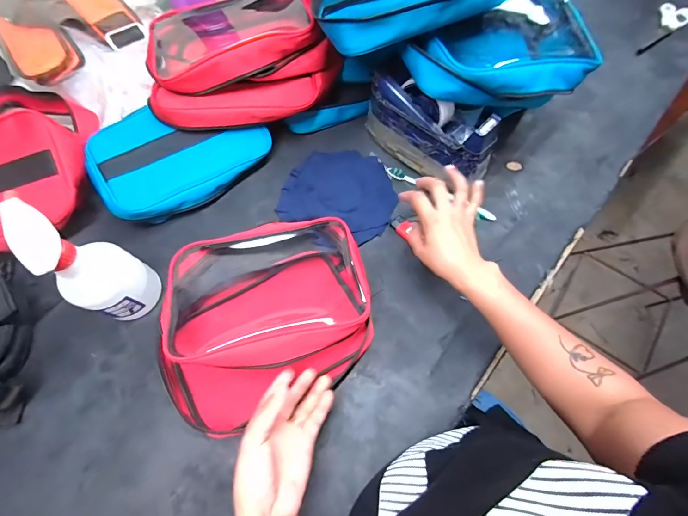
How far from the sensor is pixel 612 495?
175 millimetres

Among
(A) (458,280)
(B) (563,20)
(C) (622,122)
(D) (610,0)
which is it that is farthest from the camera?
(D) (610,0)

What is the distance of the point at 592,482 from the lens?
0.185 metres

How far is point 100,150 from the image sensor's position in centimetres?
48.5

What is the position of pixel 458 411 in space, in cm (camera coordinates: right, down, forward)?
(14.1, 19.0, 41.5)

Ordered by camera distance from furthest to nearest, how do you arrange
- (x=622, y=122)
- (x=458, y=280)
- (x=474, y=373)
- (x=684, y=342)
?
(x=684, y=342), (x=622, y=122), (x=474, y=373), (x=458, y=280)

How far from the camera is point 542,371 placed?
1.154 ft

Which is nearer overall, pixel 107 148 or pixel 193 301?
pixel 193 301

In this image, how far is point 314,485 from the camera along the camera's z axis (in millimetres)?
383

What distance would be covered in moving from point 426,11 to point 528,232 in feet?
1.084

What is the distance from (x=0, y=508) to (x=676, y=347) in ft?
6.045

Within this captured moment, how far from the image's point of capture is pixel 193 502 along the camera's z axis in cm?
38.2

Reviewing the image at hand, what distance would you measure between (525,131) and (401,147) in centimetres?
23.8

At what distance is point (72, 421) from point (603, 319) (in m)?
1.540

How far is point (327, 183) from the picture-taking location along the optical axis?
20.65 inches

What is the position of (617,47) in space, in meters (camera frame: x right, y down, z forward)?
(0.526, -0.405, 0.647)

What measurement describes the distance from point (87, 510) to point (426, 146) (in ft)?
2.028

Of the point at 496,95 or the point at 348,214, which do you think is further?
the point at 348,214

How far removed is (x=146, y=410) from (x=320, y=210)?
0.348m

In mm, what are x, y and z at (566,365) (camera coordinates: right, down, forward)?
(223, 108, 336)

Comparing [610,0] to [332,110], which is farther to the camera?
[610,0]

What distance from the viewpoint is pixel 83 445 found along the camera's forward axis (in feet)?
1.325

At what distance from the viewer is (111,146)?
19.38 inches
